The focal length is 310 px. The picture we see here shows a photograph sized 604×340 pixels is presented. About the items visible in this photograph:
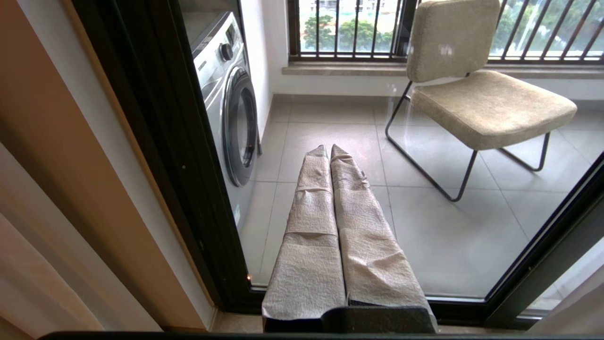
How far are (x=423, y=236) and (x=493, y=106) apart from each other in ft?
2.288

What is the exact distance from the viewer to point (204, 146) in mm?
662

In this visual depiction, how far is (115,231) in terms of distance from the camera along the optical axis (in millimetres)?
663

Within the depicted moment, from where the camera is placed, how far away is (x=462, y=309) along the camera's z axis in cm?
105.0

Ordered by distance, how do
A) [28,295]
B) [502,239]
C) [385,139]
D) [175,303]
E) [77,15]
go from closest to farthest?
1. [77,15]
2. [28,295]
3. [175,303]
4. [502,239]
5. [385,139]

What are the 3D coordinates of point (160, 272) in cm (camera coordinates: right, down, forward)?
(-35.7, 23.7, 77.2)

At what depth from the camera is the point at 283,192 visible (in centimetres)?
156.6

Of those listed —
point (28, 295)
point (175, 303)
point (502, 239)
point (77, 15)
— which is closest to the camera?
point (77, 15)

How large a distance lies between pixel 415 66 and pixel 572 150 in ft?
3.502

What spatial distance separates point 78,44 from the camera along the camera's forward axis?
44.3cm

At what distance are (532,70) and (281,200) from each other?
1774 millimetres

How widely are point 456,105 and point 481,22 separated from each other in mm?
480

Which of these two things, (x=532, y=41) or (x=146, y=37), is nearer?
(x=146, y=37)

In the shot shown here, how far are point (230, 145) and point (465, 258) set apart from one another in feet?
3.456

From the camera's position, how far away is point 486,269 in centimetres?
124.1

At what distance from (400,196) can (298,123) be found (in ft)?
2.607

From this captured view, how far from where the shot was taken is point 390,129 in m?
1.886

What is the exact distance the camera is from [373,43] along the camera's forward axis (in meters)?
1.995

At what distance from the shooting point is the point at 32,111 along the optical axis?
1.531ft

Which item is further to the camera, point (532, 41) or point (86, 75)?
point (532, 41)

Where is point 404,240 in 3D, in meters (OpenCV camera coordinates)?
(0.448, 0.274, 1.354)

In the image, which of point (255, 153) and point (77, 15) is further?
point (255, 153)

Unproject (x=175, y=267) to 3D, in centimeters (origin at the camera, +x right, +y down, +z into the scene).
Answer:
(-32.2, 22.7, 77.8)
